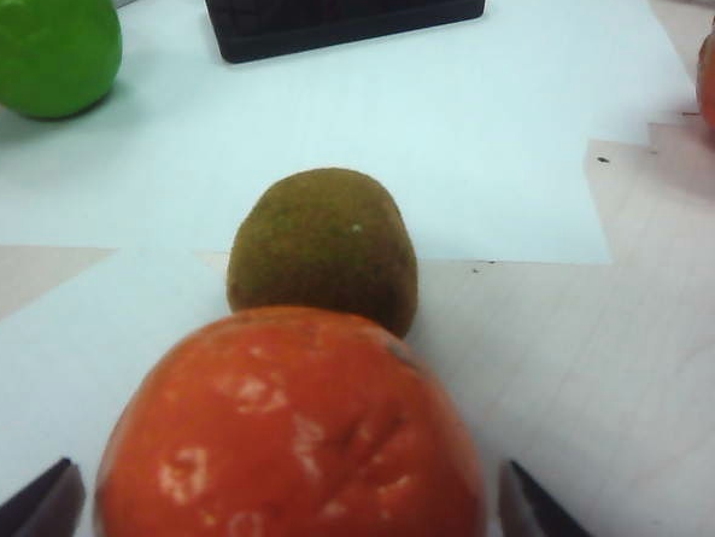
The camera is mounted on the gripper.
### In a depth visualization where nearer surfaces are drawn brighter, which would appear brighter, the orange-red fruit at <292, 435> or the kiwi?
the orange-red fruit

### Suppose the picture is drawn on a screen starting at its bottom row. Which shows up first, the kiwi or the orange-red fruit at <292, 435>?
the orange-red fruit

